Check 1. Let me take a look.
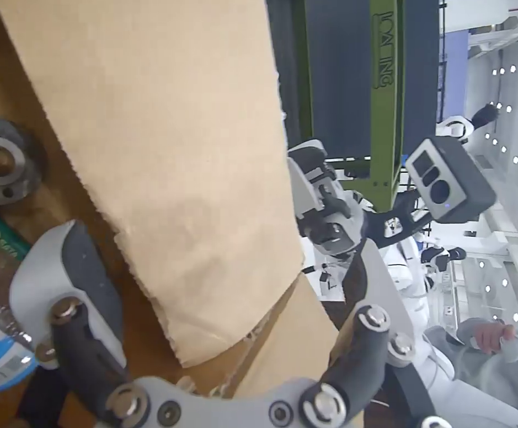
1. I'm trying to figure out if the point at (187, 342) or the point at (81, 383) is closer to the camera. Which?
the point at (81, 383)
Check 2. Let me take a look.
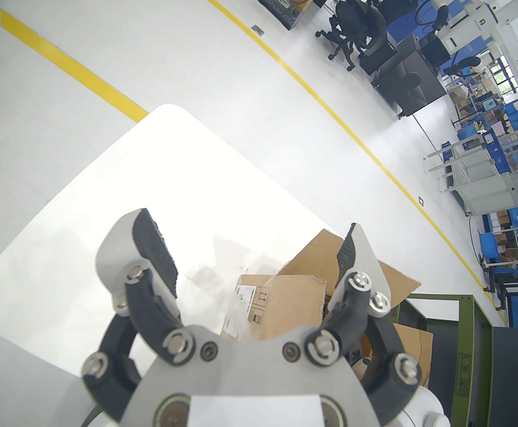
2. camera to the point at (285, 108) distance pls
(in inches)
about 66.1 in
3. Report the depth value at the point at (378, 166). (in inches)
about 86.7 in
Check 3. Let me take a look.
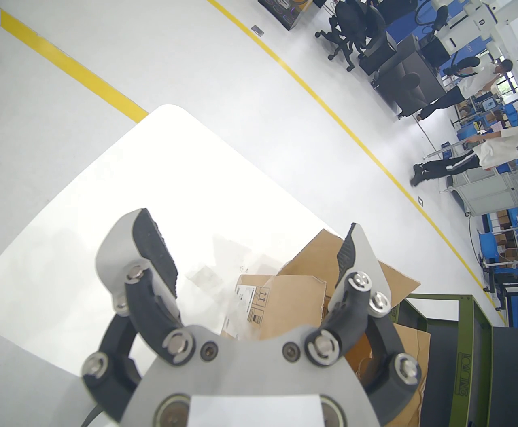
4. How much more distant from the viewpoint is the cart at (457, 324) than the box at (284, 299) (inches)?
about 26.6 in
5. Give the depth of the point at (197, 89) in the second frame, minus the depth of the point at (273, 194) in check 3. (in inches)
27.8 in
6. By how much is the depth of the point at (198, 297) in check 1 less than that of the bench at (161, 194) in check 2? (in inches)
11.8 in
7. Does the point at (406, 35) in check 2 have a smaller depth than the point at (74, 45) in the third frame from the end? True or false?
false
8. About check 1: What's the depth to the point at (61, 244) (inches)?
about 3.2 in
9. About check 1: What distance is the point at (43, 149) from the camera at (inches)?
about 7.1 in
